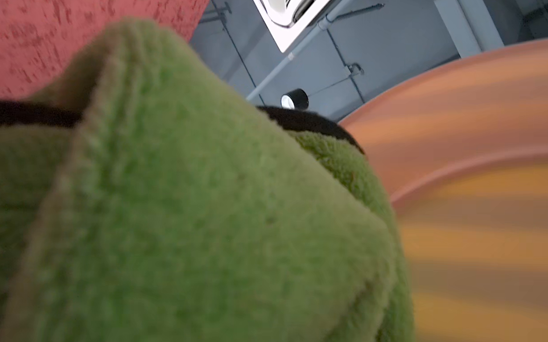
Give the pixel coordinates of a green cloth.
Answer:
[177,218]

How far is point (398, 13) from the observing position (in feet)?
6.981

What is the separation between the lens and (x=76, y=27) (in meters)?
0.478

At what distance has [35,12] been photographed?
0.410 m

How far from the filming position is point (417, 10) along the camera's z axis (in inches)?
79.62

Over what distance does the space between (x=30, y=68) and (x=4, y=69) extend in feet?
0.119

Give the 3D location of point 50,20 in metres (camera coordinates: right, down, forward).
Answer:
(-0.315, -0.202, 0.439)

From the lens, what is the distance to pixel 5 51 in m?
0.464

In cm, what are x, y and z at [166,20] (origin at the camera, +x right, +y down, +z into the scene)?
(-20.4, -27.1, 56.8)

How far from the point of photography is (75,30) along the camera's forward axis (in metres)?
0.483

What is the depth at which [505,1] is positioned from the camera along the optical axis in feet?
5.026

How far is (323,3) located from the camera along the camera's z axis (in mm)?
1711
